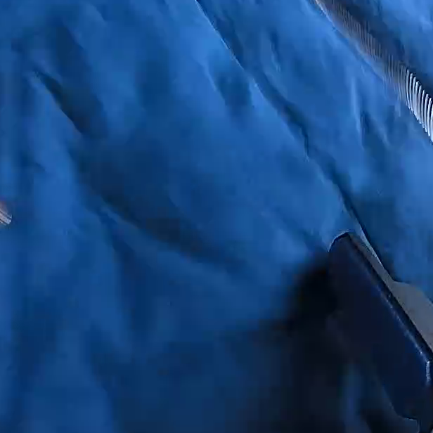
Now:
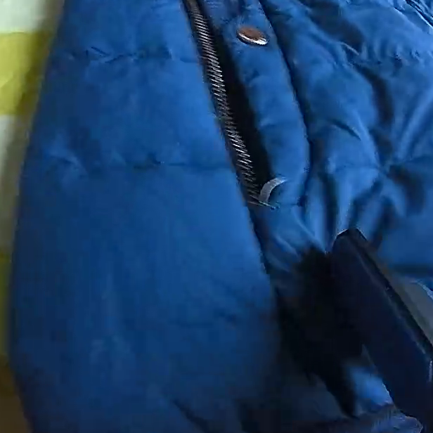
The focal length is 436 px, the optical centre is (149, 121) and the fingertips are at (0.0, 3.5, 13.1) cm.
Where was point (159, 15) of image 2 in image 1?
out of view
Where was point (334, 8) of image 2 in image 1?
[103, 124]
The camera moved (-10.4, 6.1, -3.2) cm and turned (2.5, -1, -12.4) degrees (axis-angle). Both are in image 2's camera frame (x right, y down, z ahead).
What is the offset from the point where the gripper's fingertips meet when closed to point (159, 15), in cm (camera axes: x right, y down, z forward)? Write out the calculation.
In image 1: out of view, so can't triangulate
Estimated depth ≈ 18.4 cm
Right of the camera = (x - centre x) × depth / focal length = (159 - 149) × 18.4 / 436 = 0.4 cm
Down from the camera = (y - centre y) × depth / focal length = (15 - 121) × 18.4 / 436 = -4.5 cm
Offset = (right, down, depth) - fingertips = (0.4, -4.5, 18.4) - (0.0, 3.5, 13.1) = (0.4, -8.0, 5.3) cm
Would the fingertips close on that exact spot? no
